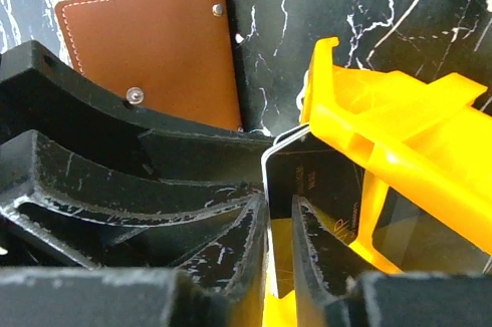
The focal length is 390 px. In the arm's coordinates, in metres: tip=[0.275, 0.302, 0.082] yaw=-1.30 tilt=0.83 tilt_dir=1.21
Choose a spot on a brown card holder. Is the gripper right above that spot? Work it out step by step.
Brown card holder: pixel (157, 39)
Going straight down, the gripper lands at: (280, 205)
Error right in the picture ≈ -0.112 m
Error up in the picture ≈ 0.049 m
Picture right, in the arm's axes = (cos(yaw), sin(yaw)) = (cos(-1.30), sin(-1.30)) = (0.267, -0.964)
Picture up, in the arm's axes = (-sin(yaw), cos(yaw)) = (0.964, 0.267)
Move = error right × picture right + error up × picture up = -0.112 × (0.267, -0.964) + 0.049 × (0.964, 0.267) = (0.017, 0.121) m
Target = tip + move = (0.275, 0.302) + (0.017, 0.121) = (0.292, 0.423) m
Distance to move = √(0.017² + 0.121²) = 0.122 m
Lined up (within 0.02 m)? 0.122 ≥ 0.02, so no
